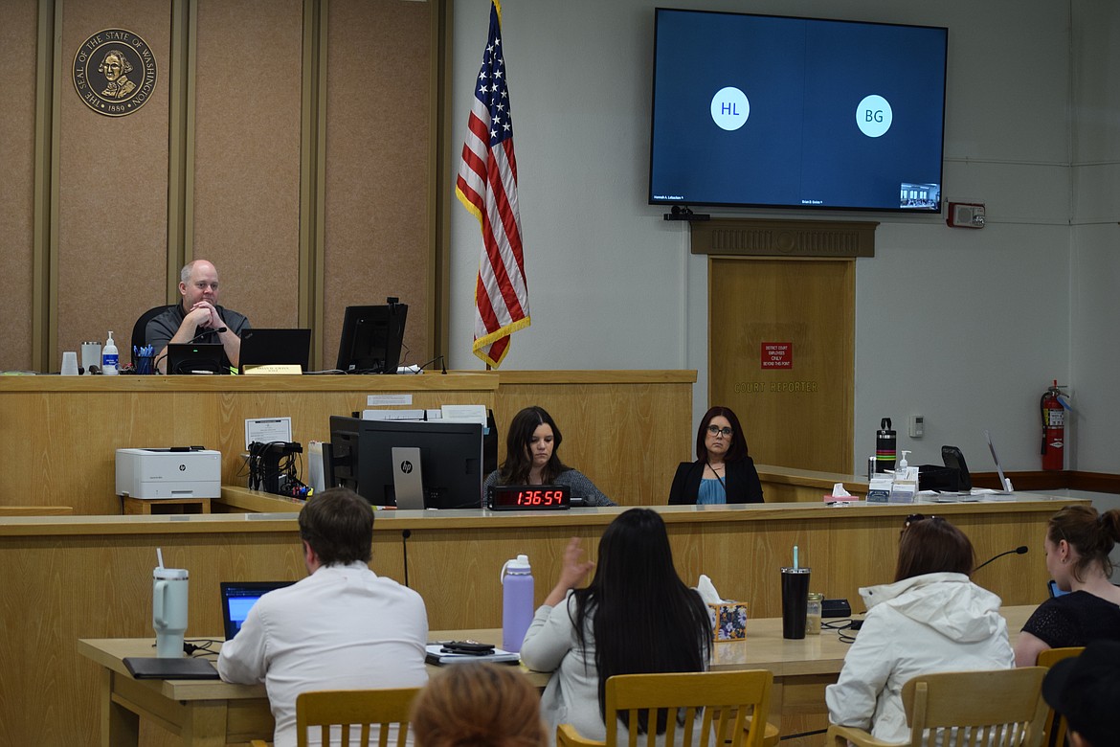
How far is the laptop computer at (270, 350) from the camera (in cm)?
1334.3
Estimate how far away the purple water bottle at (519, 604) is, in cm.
750.1
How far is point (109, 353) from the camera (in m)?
12.810
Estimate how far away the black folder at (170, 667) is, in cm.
680.3
